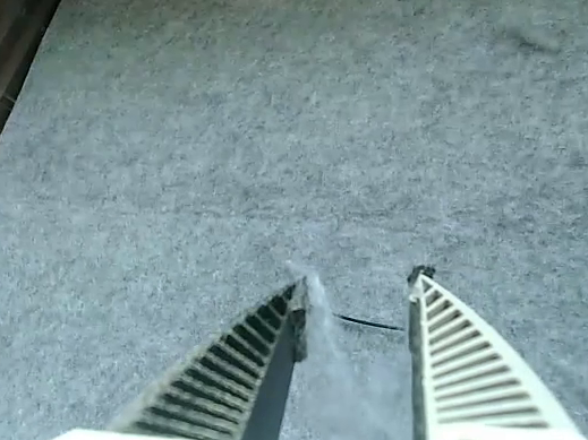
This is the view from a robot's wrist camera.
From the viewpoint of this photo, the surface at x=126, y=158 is 38 centimetres away.
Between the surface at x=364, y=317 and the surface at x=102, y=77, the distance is 31 centimetres.
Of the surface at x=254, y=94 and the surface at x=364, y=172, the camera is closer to the surface at x=364, y=172.
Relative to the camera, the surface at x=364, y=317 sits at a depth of 26 centimetres.
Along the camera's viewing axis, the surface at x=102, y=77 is 43 centimetres out.
